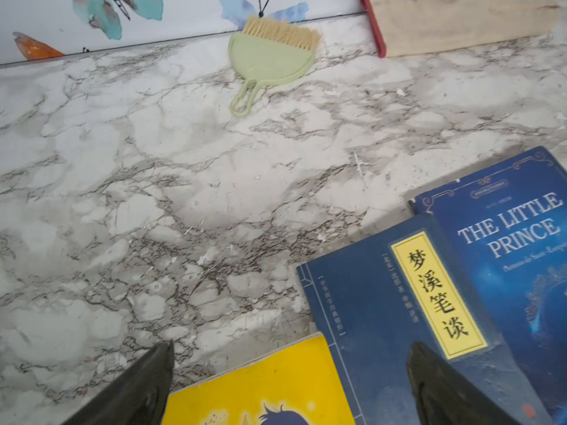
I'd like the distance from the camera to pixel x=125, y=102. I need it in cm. 31.7
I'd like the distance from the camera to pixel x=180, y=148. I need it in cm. 28.6
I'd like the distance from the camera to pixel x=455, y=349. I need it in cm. 18.3
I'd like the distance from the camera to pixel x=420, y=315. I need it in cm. 19.5
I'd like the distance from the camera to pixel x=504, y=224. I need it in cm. 21.8
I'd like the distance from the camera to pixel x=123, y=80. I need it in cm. 33.2
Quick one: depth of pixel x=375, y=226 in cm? 24.1
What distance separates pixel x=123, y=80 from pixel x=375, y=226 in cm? 37.4
